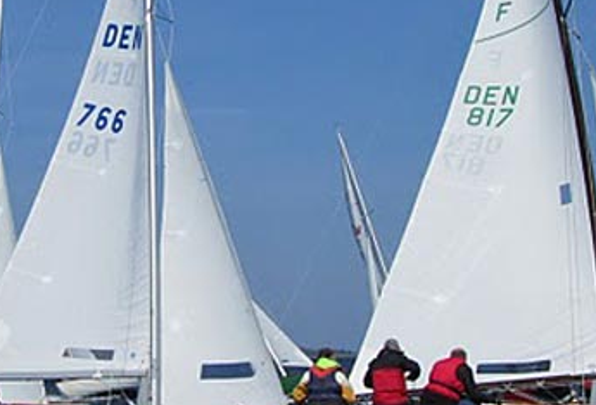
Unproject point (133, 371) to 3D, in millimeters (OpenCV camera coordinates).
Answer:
(-2482, 2542, 21560)

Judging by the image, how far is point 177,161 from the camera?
69.6 ft

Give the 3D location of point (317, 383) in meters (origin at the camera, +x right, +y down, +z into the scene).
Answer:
(0.21, 2.01, 16.11)

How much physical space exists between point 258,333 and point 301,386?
4.36 ft

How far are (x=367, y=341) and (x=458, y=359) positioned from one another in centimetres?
406

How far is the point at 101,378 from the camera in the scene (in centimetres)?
2174

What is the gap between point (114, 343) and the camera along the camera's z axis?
21721 mm

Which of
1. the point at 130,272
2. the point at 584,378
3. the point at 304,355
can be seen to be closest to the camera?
the point at 584,378

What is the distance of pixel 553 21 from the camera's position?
63.7 ft

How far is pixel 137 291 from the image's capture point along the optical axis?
21.8 metres

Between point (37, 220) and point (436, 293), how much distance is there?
6.60 meters

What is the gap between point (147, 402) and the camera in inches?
840

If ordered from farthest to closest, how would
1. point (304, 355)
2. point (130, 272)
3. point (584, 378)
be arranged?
point (304, 355) > point (130, 272) > point (584, 378)

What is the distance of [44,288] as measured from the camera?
21.9m

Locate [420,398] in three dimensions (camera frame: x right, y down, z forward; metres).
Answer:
(1.34, 2.15, 15.92)

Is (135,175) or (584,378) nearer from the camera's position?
(584,378)

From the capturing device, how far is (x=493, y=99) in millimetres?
19856

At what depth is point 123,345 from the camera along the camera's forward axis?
21.7 m

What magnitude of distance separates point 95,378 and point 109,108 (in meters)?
4.20

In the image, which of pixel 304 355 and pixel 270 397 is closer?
pixel 270 397

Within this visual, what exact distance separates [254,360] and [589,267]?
4.98 meters

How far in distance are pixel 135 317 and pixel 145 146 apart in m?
2.68

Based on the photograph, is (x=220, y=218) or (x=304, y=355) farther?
(x=304, y=355)
